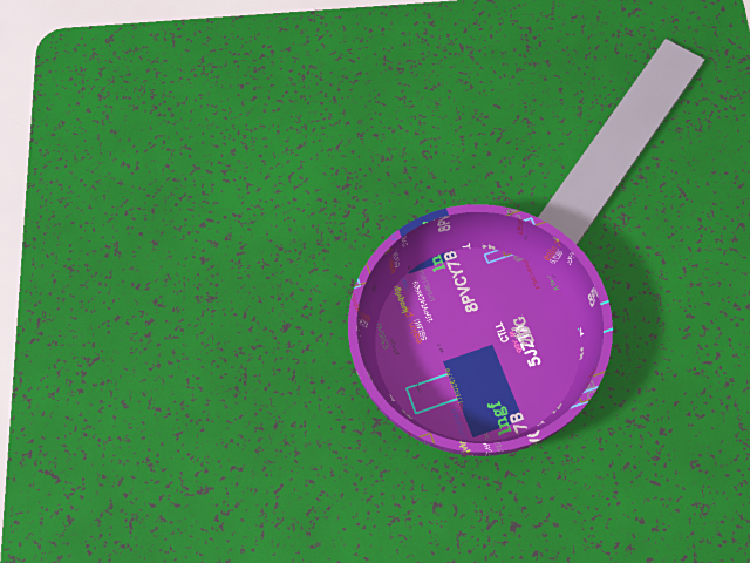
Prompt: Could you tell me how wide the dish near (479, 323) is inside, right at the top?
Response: 9.6 centimetres.

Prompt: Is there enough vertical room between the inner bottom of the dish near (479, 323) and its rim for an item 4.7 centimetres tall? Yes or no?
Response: No.

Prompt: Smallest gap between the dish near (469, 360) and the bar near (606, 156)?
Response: 1.0 centimetres.

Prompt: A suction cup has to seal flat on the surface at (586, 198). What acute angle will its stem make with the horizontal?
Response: 90°.

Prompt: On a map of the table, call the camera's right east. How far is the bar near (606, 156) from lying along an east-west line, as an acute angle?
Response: 55°.

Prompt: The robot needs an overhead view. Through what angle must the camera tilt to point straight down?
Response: 23°.

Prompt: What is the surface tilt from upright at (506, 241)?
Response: 26°.

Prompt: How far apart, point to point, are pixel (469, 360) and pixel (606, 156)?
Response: 11.0 centimetres.

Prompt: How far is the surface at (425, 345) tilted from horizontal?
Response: 0°.

